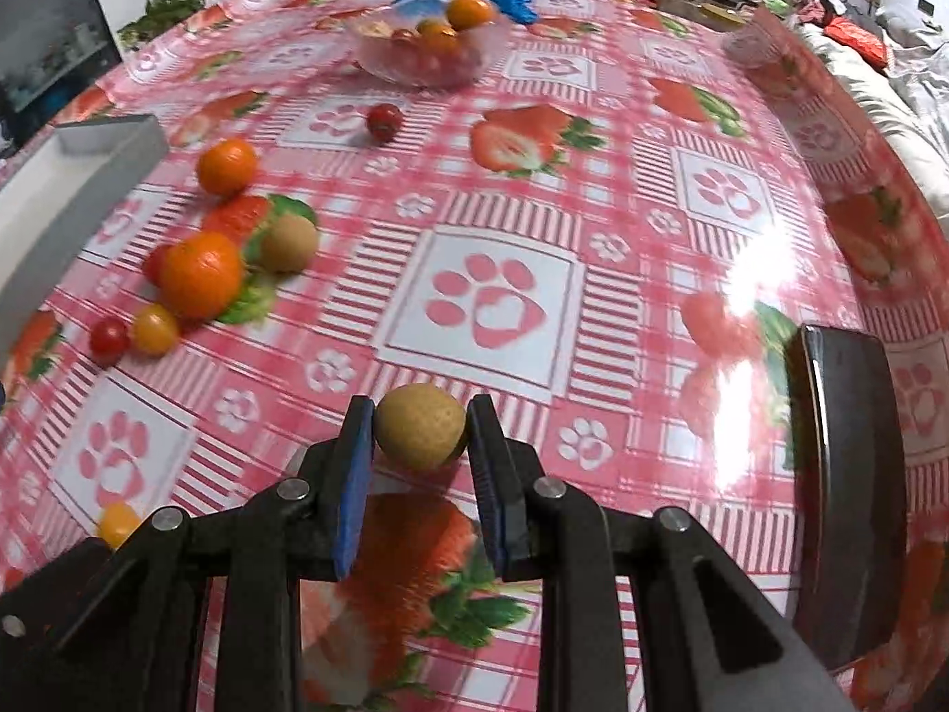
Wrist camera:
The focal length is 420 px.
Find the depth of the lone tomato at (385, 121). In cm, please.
~23.2 cm.
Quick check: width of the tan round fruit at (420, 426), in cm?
~2.4 cm.
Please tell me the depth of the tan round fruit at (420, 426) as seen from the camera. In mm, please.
~105 mm.
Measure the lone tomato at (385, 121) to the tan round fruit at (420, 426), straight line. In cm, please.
~18.9 cm.
